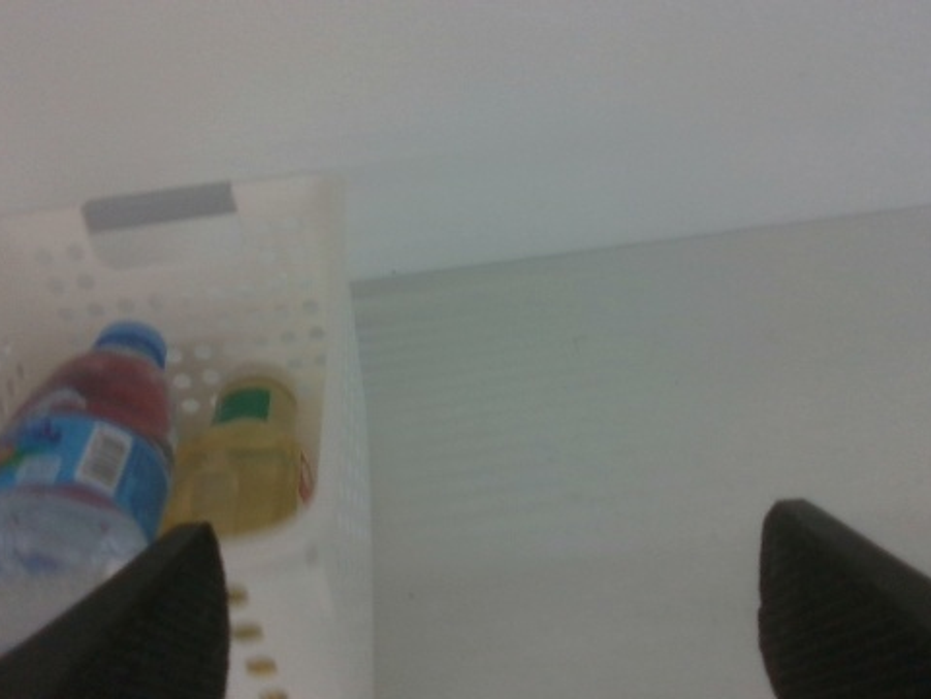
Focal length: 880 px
- What's the depth to the yellow-liquid bottle at column 243, row 457?
Options: 15.3 inches | 9.7 inches
- 15.3 inches
- Should the end effector go left or right so it's aligned with the yellow-liquid bottle at column 243, row 457?
Options: right | left
- left
